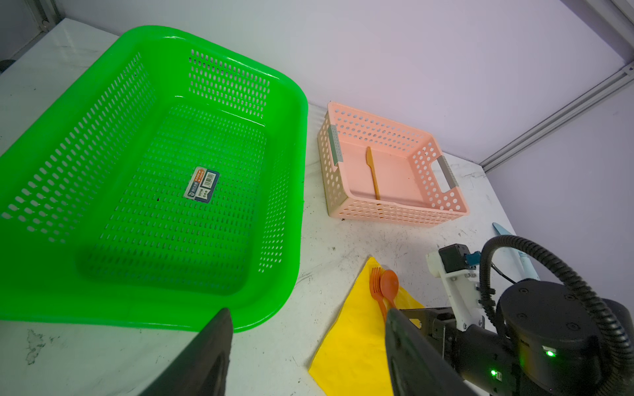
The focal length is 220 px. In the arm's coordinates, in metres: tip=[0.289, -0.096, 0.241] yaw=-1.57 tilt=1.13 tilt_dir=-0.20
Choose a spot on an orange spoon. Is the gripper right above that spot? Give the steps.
Orange spoon: at (388, 277)
Going straight down, the gripper lands at: (236, 352)
Offset right in the picture: about 0.229 m
Offset up in the picture: about 0.100 m
Picture right, in the arm's axes = (cos(yaw), sin(yaw)) = (cos(-1.57), sin(-1.57)) = (0.001, -1.000)
Picture up, in the arm's axes = (-sin(yaw), cos(yaw)) = (1.000, 0.001)
Move = offset right * picture right + offset up * picture up = 0.229 * (0.001, -1.000) + 0.100 * (1.000, 0.001) = (0.100, -0.229) m
New position = tip + move = (0.289, -0.096) + (0.100, -0.229) = (0.389, -0.325) m
Length of the move = sqrt(0.100^2 + (-0.229)^2) = 0.250 m
Lined up (within 0.02 m)? 0.250 >= 0.02, so no
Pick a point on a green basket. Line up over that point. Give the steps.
Green basket: at (120, 253)
Going straight down, the gripper lands at: (236, 352)
Offset right in the picture: about -0.149 m
Offset up in the picture: about 0.089 m
Picture right, in the arm's axes = (cos(yaw), sin(yaw)) = (cos(-1.57), sin(-1.57)) = (0.001, -1.000)
Picture up, in the arm's axes = (-sin(yaw), cos(yaw)) = (1.000, 0.001)
Move = offset right * picture right + offset up * picture up = -0.149 * (0.001, -1.000) + 0.089 * (1.000, 0.001) = (0.089, 0.149) m
New position = tip + move = (0.289, -0.096) + (0.089, 0.149) = (0.378, 0.053) m
Length of the move = sqrt(0.089^2 + 0.149^2) = 0.174 m
Lined up before the move (within 0.02 m)? 0.174 >= 0.02, so no
